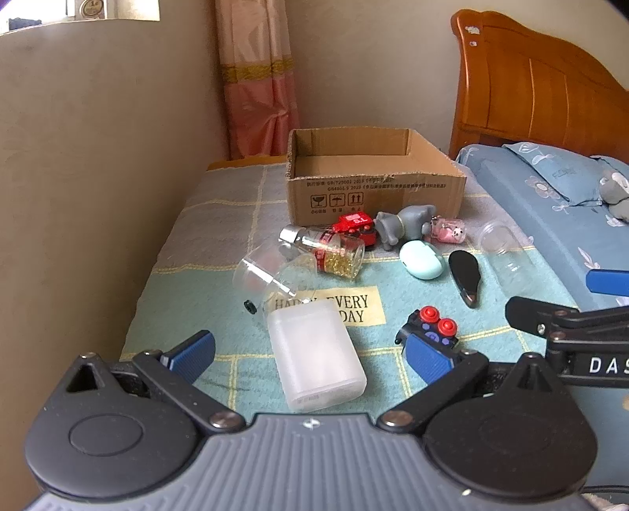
Which is further into the scene, the point at column 518, row 271 or the point at column 129, row 379?
Answer: the point at column 518, row 271
Please estimate how far the point at column 518, row 271 lies from the point at column 129, row 379. Use mm.
Answer: 401 millimetres
What depth would a depth sensor at the camera report for the point at column 305, row 41, in mm?
Answer: 911 millimetres
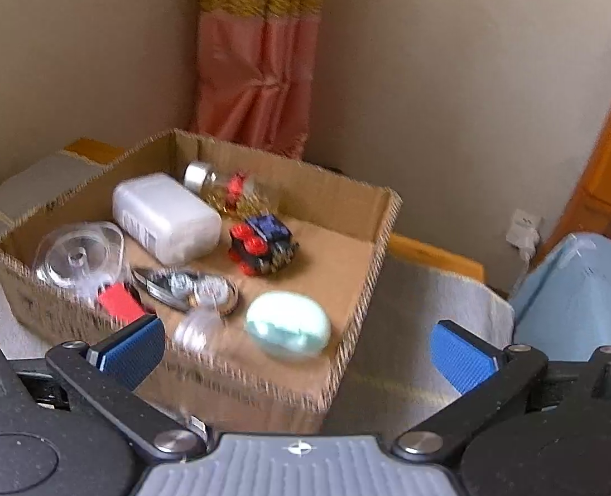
Which is further into the scene, the point at column 6, row 248 or the point at column 244, row 22?
Answer: the point at column 244, row 22
Please estimate how far the point at column 344, row 274 lies from the point at column 503, row 51. Use mm.
Answer: 785 millimetres
What depth would a depth sensor at the camera report for the point at column 468, row 296, in mm?
Answer: 398 millimetres
